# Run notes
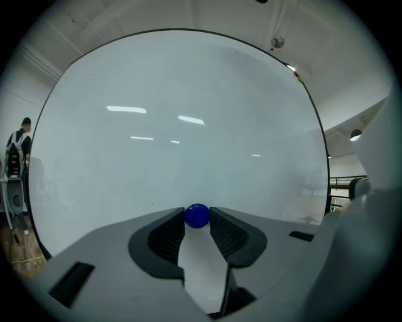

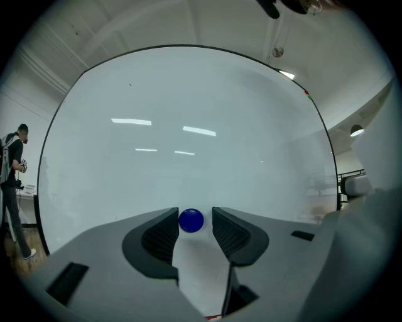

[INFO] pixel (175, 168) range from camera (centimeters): 11
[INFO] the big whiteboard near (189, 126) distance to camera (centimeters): 13
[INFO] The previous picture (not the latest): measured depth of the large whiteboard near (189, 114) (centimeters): 11
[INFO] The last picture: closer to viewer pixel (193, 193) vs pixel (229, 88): pixel (193, 193)
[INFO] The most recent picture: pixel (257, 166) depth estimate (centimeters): 13
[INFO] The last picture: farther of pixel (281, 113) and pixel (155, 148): pixel (281, 113)
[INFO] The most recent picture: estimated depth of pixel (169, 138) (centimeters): 12
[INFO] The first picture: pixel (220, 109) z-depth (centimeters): 12
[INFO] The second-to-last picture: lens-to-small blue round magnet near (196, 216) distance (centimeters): 10
